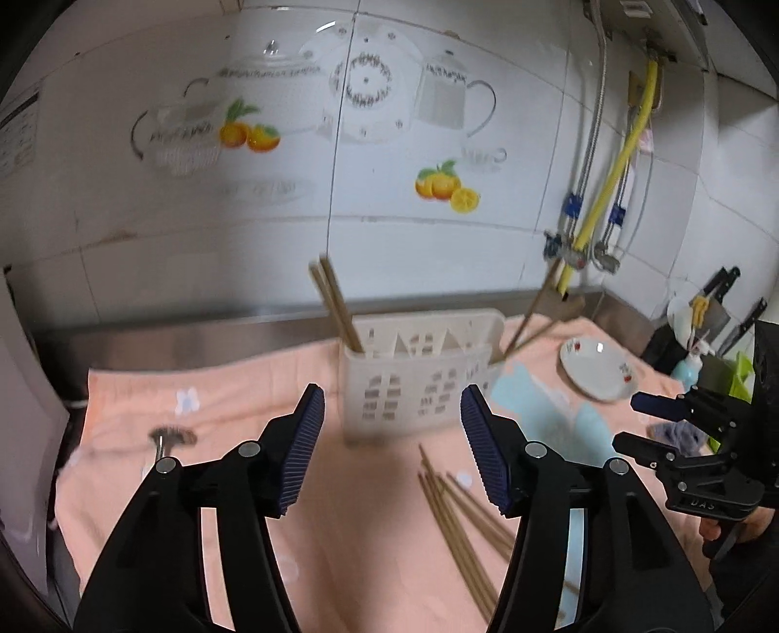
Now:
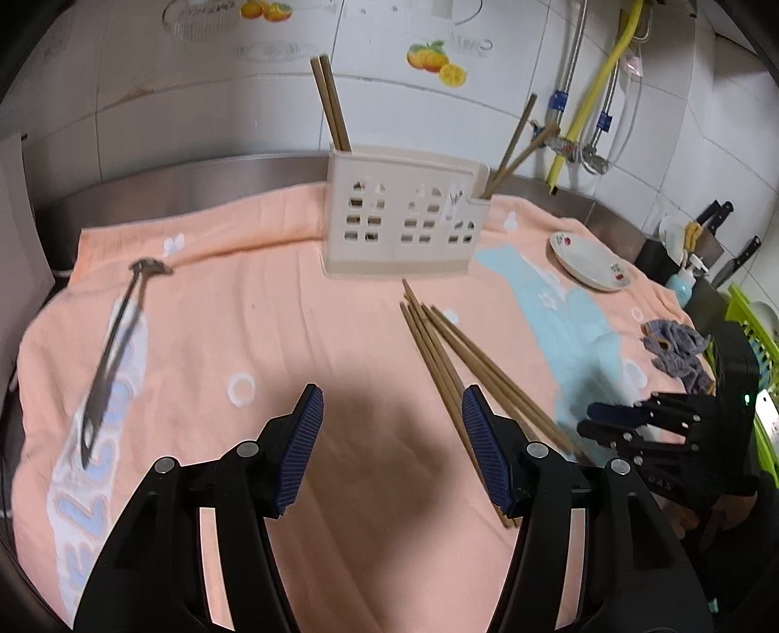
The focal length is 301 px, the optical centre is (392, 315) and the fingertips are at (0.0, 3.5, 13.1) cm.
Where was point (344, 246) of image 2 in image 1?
[362, 425]
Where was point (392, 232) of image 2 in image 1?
[409, 411]
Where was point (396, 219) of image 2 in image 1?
[412, 400]
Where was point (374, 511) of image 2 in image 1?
out of view
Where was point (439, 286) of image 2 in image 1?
[454, 443]
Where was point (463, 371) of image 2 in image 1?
[474, 536]
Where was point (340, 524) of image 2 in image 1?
out of view
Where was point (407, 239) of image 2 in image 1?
[423, 412]
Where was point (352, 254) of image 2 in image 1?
[370, 429]
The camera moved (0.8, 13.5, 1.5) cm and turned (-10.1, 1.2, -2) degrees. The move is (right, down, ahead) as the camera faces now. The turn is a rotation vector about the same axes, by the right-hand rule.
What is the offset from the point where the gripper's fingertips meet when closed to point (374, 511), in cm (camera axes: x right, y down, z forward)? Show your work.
Match in image 1: out of view, so can't triangulate
Depth by eye ≈ 16.1 cm
Right of the camera ≈ -1.2 cm
Down from the camera ≈ 12.5 cm
From the fingertips = (right, down, depth) - fingertips = (-1.2, 12.5, 16.1) - (0.0, 3.5, 13.1) = (-1.2, 9.0, 3.0) cm
Between the fingers? no
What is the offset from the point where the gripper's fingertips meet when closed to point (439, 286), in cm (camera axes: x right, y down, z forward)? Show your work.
Match in image 1: (454, 443)
Lens distortion: too large to triangulate
Depth by eye ≈ 35.9 cm
Right of the camera = (x - centre x) * depth / focal length = (439 - 392) * 35.9 / 301 = 5.6 cm
Down from the camera = (y - centre y) * depth / focal length = (286 - 315) * 35.9 / 301 = -3.5 cm
From the fingertips = (right, down, depth) - fingertips = (5.6, -3.5, 35.9) - (0.0, 3.5, 13.1) = (5.6, -7.0, 22.8) cm
Between the fingers? no
